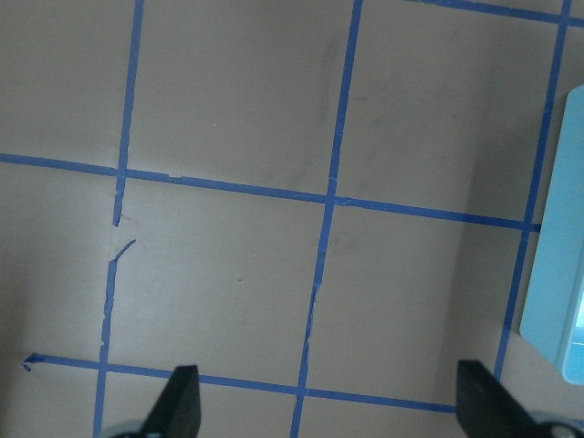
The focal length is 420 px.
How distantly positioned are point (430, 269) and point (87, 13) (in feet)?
1.629

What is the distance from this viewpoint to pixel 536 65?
48.8 centimetres

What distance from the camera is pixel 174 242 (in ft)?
1.665

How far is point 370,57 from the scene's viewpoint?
1.590 ft

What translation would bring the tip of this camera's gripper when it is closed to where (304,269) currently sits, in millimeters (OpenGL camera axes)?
(1, -3, -352)

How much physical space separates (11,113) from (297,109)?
33.2 cm

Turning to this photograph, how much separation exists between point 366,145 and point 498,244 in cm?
20.0

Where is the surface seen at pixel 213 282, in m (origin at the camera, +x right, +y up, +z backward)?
(-0.098, -0.077, -0.513)

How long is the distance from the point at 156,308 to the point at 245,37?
336 millimetres

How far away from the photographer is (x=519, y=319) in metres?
0.522

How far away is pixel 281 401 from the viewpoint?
1.741ft

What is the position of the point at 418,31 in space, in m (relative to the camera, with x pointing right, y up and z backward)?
(0.141, 0.213, -0.482)

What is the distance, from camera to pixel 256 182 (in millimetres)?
500

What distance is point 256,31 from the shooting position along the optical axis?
1.577 ft

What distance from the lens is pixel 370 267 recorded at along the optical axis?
51.3cm

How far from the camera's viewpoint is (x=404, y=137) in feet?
1.625

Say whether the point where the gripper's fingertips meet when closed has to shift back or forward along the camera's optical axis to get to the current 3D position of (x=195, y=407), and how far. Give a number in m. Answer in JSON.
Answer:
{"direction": "back", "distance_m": 0.020}

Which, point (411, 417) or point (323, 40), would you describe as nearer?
point (323, 40)

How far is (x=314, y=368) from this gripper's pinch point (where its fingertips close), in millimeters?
388

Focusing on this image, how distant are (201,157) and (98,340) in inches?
10.20

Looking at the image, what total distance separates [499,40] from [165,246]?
1.497 feet

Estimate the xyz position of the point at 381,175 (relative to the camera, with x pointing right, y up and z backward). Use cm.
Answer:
(10.4, 5.1, -50.0)

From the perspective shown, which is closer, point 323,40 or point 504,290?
point 323,40

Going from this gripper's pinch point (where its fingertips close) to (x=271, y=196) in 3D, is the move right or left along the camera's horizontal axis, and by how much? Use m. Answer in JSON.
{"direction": "left", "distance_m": 0.038}
